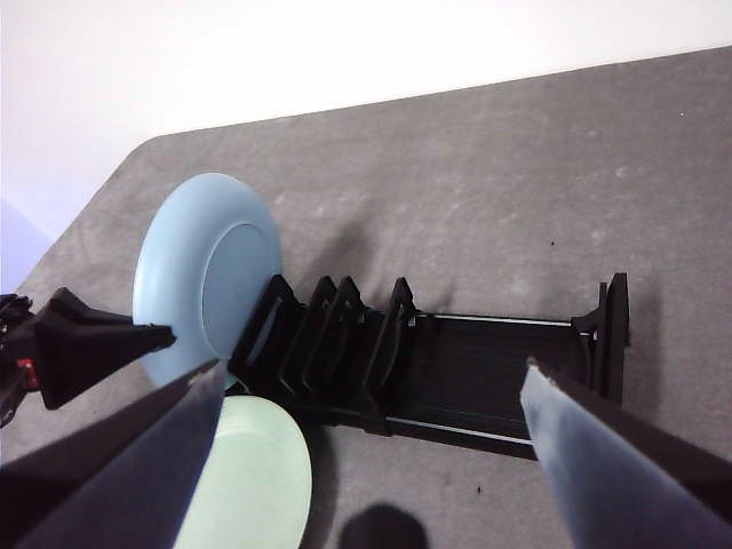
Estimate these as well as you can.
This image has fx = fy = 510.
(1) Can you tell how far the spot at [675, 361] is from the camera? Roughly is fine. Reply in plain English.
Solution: From the viewpoint of this photo, the spot at [675, 361] is 387mm away.
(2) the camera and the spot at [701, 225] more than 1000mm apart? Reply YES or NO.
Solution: NO.
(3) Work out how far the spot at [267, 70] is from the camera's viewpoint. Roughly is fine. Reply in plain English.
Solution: The camera is separated from the spot at [267, 70] by 808mm.
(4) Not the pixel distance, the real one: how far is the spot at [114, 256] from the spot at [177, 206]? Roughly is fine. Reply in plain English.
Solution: The distance separating the spot at [114, 256] and the spot at [177, 206] is roughly 452mm.
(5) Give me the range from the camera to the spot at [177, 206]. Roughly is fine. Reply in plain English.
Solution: The estimated depth of the spot at [177, 206] from the camera is 390mm.
